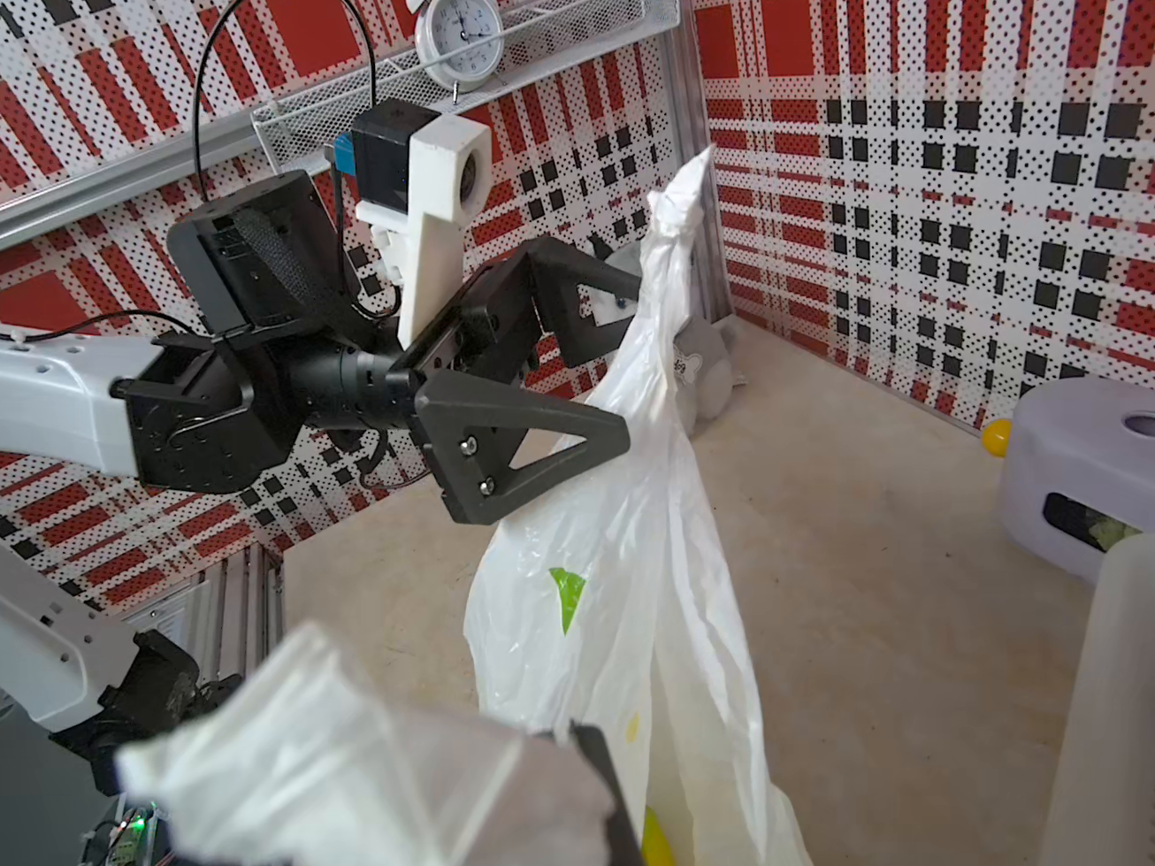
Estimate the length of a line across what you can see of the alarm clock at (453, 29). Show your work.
Actual span ~ 8.5 cm
Endpoints: (414, 42), (499, 15)
Span in the image = sqrt((499 - 414)**2 + (42 - 15)**2) = 89 px
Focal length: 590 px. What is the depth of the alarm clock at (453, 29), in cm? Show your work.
Distance from the camera = focal length * actual span / span in the image = 590 * 8.5 / 89 = 56.3 cm
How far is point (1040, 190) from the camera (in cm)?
47.6
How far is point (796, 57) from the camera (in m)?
0.616
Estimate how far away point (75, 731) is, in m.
0.429
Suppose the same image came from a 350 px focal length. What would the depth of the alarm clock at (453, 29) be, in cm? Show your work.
Distance from the camera = focal length * actual span / span in the image = 350 * 8.5 / 89 = 33.4 cm
